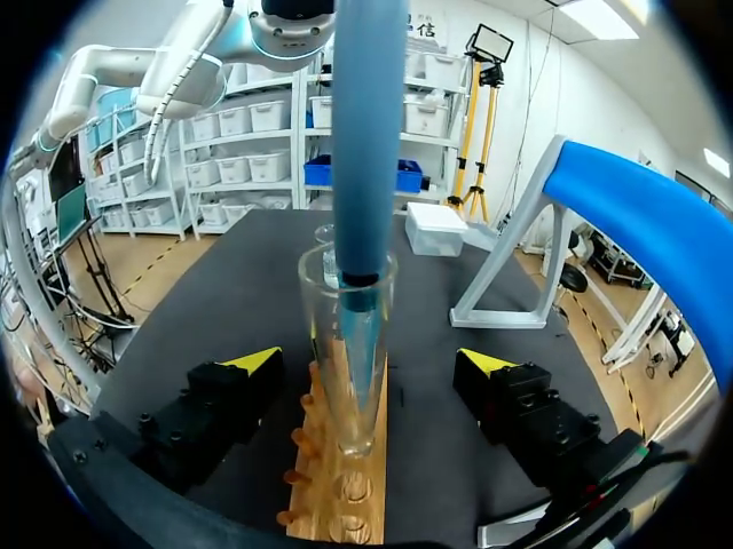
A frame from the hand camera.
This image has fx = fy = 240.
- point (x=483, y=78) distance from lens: 1.3 metres
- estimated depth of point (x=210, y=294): 0.3 metres
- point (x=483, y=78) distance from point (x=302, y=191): 1.7 metres
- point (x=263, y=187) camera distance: 1.7 metres
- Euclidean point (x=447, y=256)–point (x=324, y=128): 1.4 metres
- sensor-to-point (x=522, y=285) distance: 0.4 metres
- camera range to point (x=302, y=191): 1.7 metres
